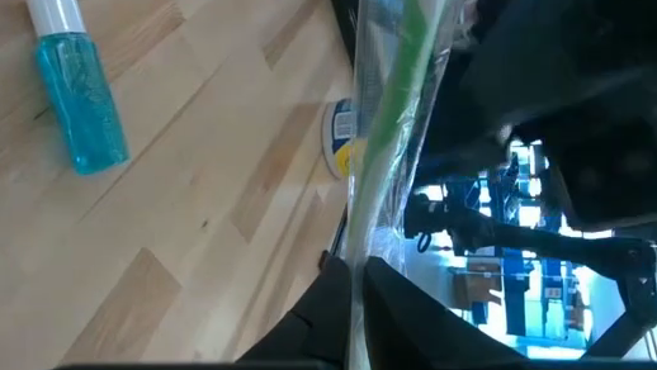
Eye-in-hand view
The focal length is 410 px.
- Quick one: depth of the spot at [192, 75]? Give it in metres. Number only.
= 0.31
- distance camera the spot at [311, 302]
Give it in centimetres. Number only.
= 8
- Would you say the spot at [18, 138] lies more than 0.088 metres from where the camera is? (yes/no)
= yes
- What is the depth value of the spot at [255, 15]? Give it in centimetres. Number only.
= 40
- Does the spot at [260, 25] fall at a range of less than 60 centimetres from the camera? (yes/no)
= yes
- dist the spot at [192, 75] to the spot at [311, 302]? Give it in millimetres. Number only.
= 276
